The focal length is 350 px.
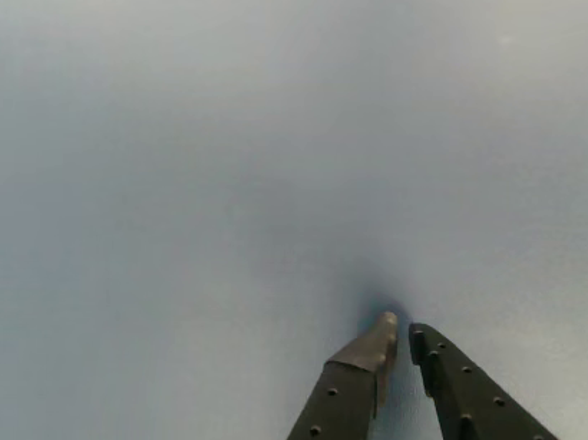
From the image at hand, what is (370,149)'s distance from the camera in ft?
0.376

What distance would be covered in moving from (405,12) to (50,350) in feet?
0.550

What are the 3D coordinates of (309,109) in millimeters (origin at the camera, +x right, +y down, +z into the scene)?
(5, -36, 117)

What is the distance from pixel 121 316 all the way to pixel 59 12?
4.18 inches

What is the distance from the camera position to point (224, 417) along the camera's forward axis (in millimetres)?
127

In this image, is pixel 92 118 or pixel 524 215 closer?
pixel 524 215

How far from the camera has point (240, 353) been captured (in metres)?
0.125

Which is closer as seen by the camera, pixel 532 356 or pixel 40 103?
pixel 532 356

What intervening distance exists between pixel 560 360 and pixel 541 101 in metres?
0.088

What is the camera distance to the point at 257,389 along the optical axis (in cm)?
12.5

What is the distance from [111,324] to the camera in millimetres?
133

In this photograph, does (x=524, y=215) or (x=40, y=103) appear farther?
(x=40, y=103)

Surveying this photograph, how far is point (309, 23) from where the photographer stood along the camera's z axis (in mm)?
118

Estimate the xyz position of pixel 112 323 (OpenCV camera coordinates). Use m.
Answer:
(-0.061, 0.036, 0.133)

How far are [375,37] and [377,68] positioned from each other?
11mm

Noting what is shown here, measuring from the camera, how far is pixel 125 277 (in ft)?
0.431

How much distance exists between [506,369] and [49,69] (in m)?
0.186

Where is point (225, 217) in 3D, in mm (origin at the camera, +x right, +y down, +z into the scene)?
(-22, -1, 125)

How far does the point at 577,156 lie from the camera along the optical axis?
0.342 feet

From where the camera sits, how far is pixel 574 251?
10.5 centimetres

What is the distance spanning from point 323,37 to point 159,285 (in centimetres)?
10.1
